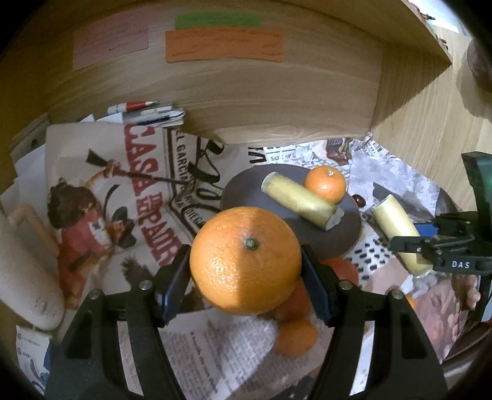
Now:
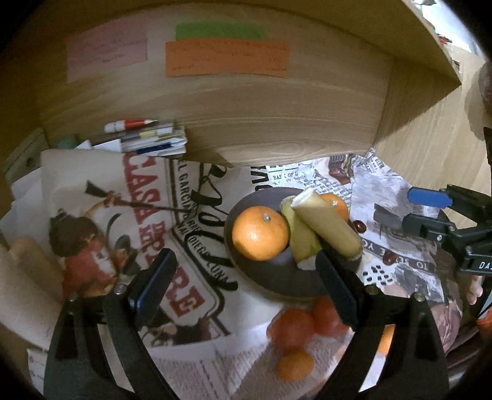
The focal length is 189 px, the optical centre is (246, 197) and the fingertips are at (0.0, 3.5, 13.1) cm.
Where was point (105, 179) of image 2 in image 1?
[106, 148]
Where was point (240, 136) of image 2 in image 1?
[237, 117]
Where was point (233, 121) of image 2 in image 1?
[230, 103]
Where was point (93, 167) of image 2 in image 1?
[95, 137]
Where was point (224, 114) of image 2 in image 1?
[221, 96]
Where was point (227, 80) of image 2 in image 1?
[224, 64]
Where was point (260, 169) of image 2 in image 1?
[257, 150]
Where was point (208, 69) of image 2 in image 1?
[206, 55]
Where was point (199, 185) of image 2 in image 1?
[196, 158]
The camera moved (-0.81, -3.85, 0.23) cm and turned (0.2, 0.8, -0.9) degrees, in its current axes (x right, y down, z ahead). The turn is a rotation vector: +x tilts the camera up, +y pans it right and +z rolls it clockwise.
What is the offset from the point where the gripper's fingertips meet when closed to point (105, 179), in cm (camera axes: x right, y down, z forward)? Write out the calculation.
Match in image 1: (106, 148)
Lens distortion: too large to triangulate
Depth by eye ≈ 16.2 cm
Right of the camera ≈ -15.2 cm
Down from the camera ≈ -2.0 cm
Offset = (right, down, depth) - fingertips = (-15.2, -2.0, 16.2) - (0.0, 3.5, 13.1) = (-15.2, -5.5, 3.1) cm
Between the fingers? no
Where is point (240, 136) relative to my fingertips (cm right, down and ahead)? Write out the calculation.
Match in image 1: (237, 117)
Lens distortion: too large to triangulate
Depth by eye ≈ 33.5 cm
Right of the camera ≈ -1.1 cm
Down from the camera ≈ -11.4 cm
Offset = (right, down, depth) - fingertips = (-1.1, -11.4, 33.5) - (0.0, 3.5, 13.1) = (-1.1, -14.9, 20.4) cm
Between the fingers? no
